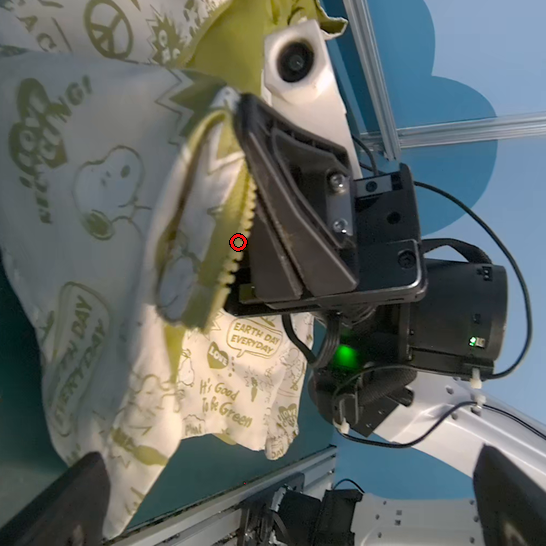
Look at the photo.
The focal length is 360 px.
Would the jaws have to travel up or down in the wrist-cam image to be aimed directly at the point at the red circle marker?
Up
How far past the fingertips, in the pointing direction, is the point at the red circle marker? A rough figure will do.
About 35 millimetres
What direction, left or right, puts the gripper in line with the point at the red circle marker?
Left
